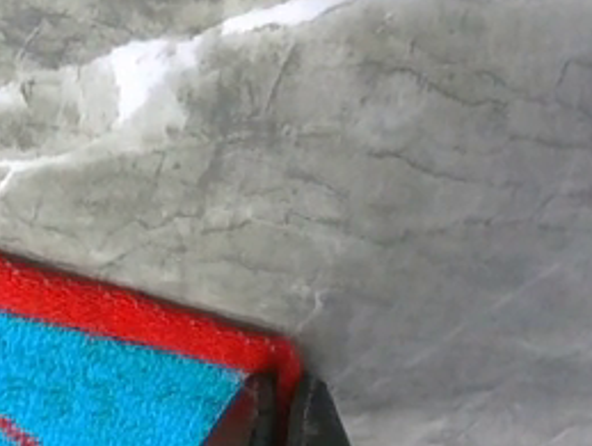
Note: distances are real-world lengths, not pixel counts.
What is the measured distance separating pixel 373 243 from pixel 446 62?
0.030 m

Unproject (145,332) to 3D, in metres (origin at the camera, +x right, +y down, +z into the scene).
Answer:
(-0.023, 0.017, 0.139)

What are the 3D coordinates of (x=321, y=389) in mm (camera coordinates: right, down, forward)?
(4, 26, 137)

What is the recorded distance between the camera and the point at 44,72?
112mm

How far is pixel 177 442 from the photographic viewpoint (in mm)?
155

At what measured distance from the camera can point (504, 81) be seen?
0.109m

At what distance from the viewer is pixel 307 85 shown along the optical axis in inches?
4.36

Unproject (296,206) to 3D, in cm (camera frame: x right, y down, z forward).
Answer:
(0.0, -0.2, 12.3)

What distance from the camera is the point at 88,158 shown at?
0.394ft

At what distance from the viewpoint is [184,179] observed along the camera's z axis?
0.397 ft

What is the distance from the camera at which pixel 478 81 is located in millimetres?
109

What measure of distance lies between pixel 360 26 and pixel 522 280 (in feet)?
0.153

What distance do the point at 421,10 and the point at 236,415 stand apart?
2.31 inches

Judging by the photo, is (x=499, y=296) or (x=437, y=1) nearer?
(x=437, y=1)

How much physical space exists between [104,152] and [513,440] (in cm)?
8.6

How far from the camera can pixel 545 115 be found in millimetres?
111

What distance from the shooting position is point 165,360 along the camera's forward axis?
0.468ft

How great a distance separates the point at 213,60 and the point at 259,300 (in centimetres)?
4.1
